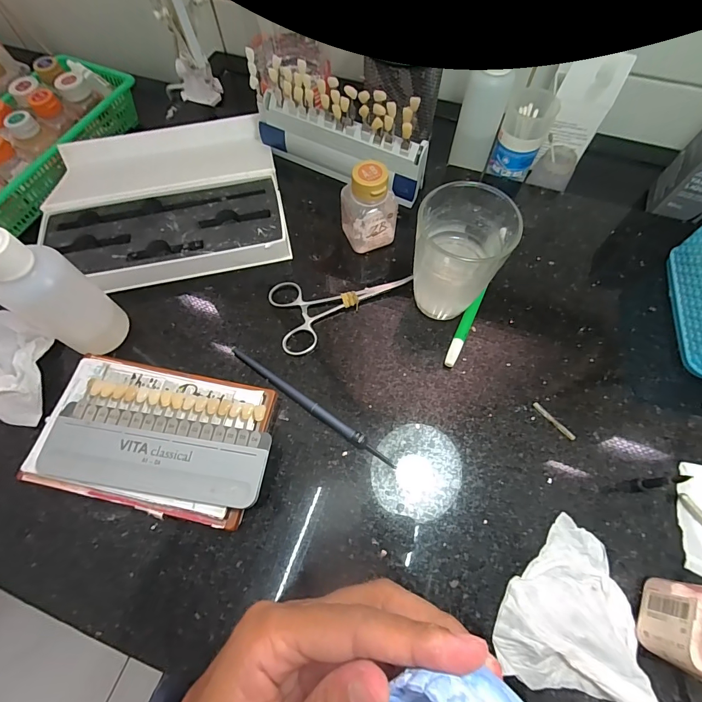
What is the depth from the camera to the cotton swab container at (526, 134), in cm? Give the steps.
Edge pixels: (541, 88), (506, 179)
True size across the view ≈ 9.7 cm
Size in the image = sqrt((541 - 506)^2 + (179 - 88)^2) = 97 px
Focal length ≈ 380 px
Depth = focal length * true size / size in the image = 380 * 9.7 / 97 = 38.0 cm
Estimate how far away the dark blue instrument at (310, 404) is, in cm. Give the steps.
Edge pixels: (231, 351), (396, 467)
True size across the view ≈ 15.3 cm
Size in the image = sqrt((396 - 231)^2 + (467 - 351)^2) = 202 px
Depth = focal length * true size / size in the image = 380 * 15.3 / 202 = 28.8 cm
